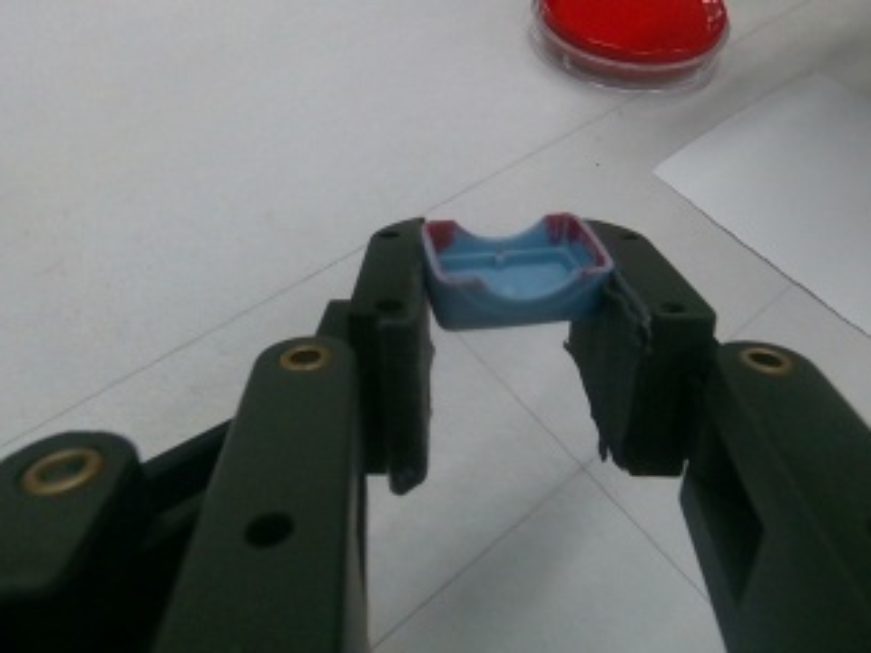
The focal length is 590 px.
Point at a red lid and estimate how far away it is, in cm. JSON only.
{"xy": [624, 31], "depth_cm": 22.8}
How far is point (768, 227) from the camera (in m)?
0.190
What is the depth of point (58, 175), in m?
0.192
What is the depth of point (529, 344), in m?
0.163
